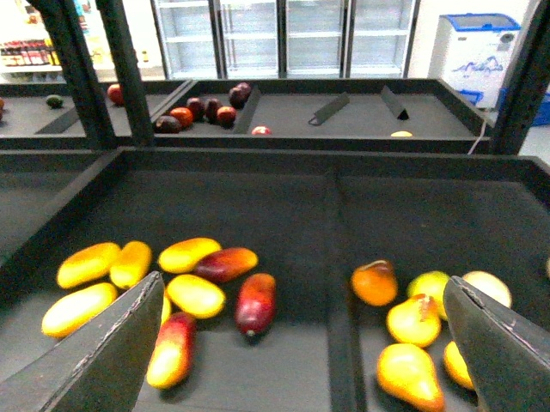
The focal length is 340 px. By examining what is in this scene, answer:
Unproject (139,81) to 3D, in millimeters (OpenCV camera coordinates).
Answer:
(-387, -368, 968)

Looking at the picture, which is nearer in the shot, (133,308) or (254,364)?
(133,308)

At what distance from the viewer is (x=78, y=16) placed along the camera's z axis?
870 mm

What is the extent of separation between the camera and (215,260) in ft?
2.071

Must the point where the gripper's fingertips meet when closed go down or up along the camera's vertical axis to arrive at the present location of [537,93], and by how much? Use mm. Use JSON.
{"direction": "up", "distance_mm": 311}

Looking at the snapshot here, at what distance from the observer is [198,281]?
1.948 ft

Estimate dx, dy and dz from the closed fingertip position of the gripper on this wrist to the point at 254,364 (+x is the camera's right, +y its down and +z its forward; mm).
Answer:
(-38, 203, 397)

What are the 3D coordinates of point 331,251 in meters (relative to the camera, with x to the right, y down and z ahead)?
(0.109, 0.082, 0.668)

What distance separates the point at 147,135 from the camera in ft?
3.396

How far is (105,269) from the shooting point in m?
0.647

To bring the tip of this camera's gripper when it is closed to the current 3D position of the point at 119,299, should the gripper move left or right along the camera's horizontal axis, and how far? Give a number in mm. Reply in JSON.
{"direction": "left", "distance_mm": 46}

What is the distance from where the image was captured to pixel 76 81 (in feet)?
3.008

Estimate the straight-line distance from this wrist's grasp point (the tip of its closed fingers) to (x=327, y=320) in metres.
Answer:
0.486

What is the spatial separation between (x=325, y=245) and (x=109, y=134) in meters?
0.761

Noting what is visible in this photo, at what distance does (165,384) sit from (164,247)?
1.108 ft

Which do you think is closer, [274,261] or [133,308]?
[133,308]

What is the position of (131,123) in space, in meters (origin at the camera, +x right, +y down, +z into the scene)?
(-0.426, -0.258, 1.011)

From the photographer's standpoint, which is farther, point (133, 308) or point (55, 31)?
point (55, 31)

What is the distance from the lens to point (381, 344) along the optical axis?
1.694 feet

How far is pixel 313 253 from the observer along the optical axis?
703 millimetres

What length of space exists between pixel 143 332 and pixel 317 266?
1.966ft

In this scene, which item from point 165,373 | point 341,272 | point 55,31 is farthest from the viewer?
point 55,31

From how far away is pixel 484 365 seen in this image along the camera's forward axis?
0.084 m

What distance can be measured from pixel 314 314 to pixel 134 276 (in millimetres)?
327

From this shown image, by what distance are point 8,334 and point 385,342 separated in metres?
0.612

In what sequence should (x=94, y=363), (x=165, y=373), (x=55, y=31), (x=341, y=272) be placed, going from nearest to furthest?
1. (x=94, y=363)
2. (x=165, y=373)
3. (x=341, y=272)
4. (x=55, y=31)

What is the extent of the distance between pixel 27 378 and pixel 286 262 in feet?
2.067
